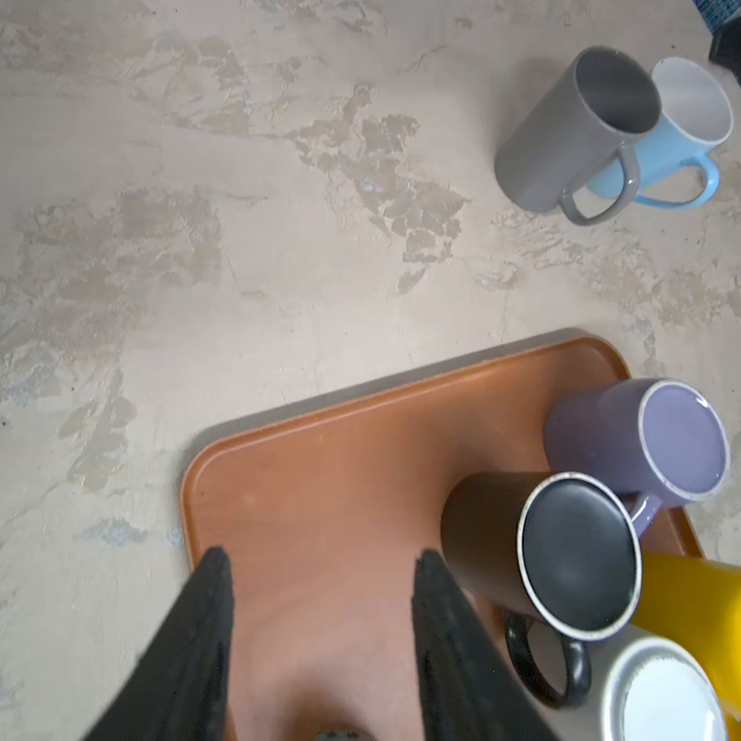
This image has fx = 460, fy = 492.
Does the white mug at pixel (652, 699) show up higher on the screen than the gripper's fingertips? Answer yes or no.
No
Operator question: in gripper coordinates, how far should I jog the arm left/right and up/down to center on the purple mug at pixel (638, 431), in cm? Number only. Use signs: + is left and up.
-19.9, -11.2
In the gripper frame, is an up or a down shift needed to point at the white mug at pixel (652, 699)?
down
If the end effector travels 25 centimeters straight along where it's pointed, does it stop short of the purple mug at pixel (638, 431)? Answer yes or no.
No
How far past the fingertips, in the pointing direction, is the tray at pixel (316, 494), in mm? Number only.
179
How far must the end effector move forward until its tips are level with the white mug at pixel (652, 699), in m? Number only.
0.077
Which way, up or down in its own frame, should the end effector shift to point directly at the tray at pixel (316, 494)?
down
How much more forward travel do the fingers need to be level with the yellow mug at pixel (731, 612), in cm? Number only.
10.7
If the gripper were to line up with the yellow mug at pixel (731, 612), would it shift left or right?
right
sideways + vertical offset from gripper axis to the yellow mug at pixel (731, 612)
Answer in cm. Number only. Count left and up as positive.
-23.6, -18.5
